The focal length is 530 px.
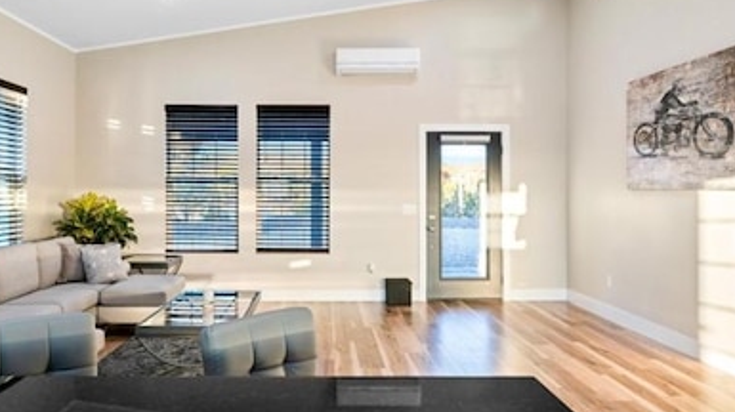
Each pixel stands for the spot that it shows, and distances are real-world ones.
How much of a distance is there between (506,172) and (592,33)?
1759 millimetres

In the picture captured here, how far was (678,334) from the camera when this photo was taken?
4.69m

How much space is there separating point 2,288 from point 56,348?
3.28 meters

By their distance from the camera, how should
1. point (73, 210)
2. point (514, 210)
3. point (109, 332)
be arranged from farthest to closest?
1. point (514, 210)
2. point (73, 210)
3. point (109, 332)

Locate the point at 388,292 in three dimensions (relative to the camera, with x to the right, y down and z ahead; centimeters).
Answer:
(21, 100, 625)

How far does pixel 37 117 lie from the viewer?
5.22 meters

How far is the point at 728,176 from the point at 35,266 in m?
5.56

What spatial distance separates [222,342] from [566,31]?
250 inches

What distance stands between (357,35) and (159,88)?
2491mm

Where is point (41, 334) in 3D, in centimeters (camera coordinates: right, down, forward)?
(-88, 35, 134)

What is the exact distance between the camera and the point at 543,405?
3.38ft

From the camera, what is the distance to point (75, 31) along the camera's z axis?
5.40 m

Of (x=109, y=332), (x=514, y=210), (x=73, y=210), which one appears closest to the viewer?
(x=109, y=332)

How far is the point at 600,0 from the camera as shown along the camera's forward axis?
584cm

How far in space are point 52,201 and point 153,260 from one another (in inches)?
55.1

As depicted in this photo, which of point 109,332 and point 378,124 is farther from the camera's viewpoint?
point 378,124

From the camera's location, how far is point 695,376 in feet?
13.4

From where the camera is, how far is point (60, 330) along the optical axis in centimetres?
135

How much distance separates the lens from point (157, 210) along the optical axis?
6.21m

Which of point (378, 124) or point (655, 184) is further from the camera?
point (378, 124)

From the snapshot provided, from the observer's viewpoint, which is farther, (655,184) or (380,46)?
(380,46)

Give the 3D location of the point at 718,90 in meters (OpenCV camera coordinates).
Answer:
(2.59, -0.87, 4.25)

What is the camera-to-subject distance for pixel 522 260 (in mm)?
6625
